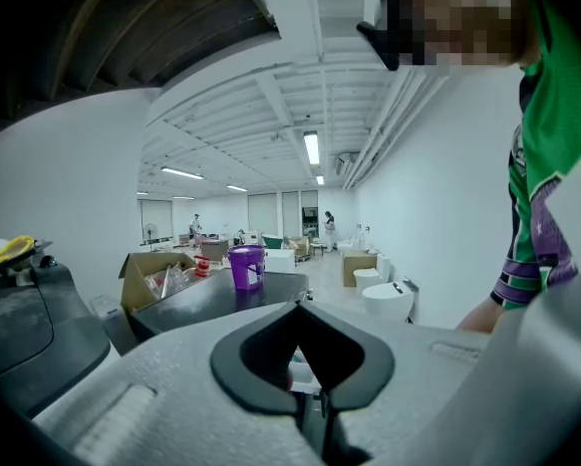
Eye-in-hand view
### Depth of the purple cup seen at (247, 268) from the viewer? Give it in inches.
24.2 in

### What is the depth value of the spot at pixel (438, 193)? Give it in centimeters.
118.4 cm

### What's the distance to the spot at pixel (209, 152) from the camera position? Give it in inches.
107.7 in

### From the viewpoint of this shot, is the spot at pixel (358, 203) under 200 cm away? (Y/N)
N

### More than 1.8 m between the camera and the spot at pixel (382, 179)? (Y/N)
Y

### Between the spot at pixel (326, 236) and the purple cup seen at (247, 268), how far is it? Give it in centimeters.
429.2 cm

